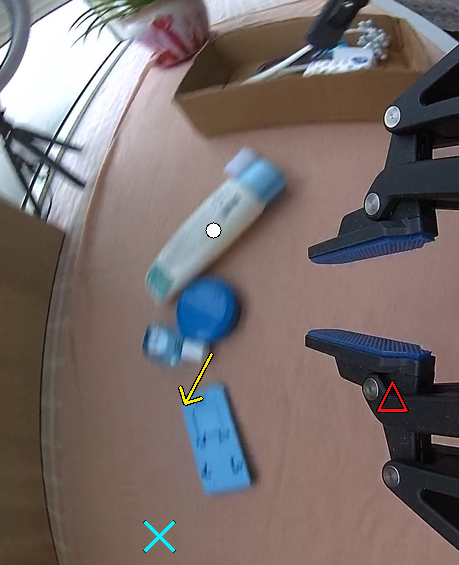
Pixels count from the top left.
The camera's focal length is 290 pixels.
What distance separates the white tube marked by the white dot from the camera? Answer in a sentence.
I'd estimate 24.4 cm.
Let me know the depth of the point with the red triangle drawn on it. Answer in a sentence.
The point with the red triangle drawn on it sits about 6.3 cm away.
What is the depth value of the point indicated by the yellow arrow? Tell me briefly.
Somewhere near 23.5 cm.
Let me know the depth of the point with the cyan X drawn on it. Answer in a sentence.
The point with the cyan X drawn on it sits about 20.2 cm away.
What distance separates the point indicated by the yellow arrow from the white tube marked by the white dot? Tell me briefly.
approx 14.9 cm
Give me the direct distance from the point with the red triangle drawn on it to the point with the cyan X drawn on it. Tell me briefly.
Best guess: 28.2 cm.
